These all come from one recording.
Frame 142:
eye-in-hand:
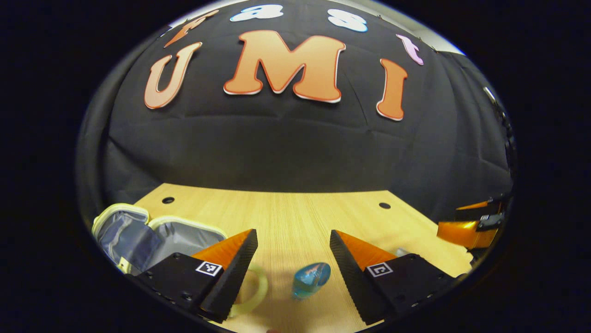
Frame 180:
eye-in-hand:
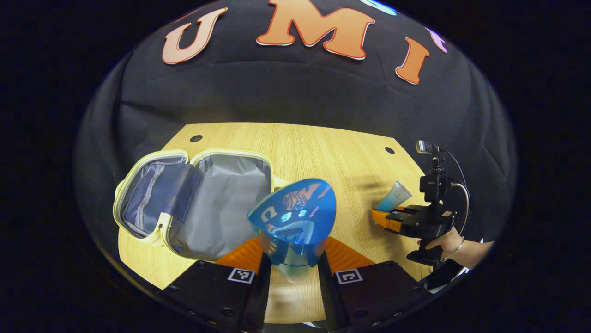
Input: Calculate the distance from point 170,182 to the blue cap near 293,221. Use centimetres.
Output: 33.6 cm
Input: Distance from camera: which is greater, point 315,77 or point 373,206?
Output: point 315,77
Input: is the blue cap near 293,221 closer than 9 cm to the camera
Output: yep
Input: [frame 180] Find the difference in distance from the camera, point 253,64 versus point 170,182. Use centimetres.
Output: 11.3 cm
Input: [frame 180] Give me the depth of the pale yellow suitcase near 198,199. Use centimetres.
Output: 29.0 cm
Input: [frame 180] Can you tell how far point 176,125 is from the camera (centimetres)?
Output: 51.0 cm
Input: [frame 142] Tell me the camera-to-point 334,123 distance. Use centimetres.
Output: 45.5 cm
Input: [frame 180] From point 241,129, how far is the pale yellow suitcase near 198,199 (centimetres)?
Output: 37.9 cm
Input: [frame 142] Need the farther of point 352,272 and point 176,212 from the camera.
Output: point 176,212
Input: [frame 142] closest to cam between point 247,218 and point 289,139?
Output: point 247,218
